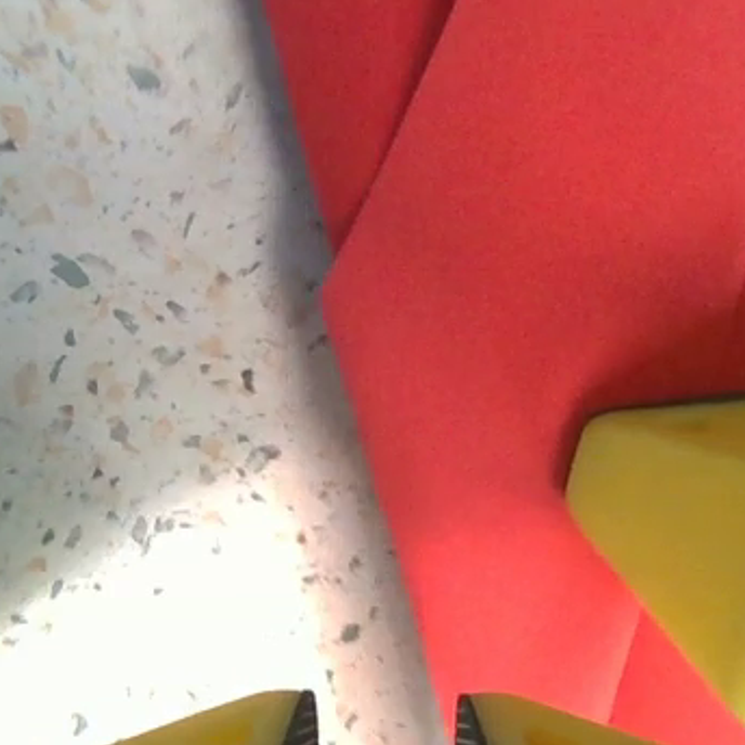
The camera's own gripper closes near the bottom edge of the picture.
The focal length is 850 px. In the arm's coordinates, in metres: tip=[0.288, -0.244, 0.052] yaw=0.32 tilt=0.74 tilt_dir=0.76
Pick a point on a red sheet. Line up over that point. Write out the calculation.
Red sheet: pixel (613, 217)
Where the gripper would land: (208, 615)
Gap right in the picture: about 0.039 m
Gap up in the picture: about 0.057 m
Picture right, in the arm's axes = (cos(yaw), sin(yaw)) = (cos(0.32), sin(0.32)) = (0.949, 0.315)
Picture up, in the arm's axes = (-sin(yaw), cos(yaw)) = (-0.315, 0.949)
Move = gap right * picture right + gap up * picture up = 0.039 * (0.949, 0.315) + 0.057 * (-0.315, 0.949) = (0.019, 0.066) m
Target = tip + move = (0.288, -0.244) + (0.019, 0.066) = (0.307, -0.178) m
Length of the move = sqrt(0.019^2 + 0.066^2) = 0.069 m
Already lined up (within 0.02 m)? 0.069 >= 0.02, so no
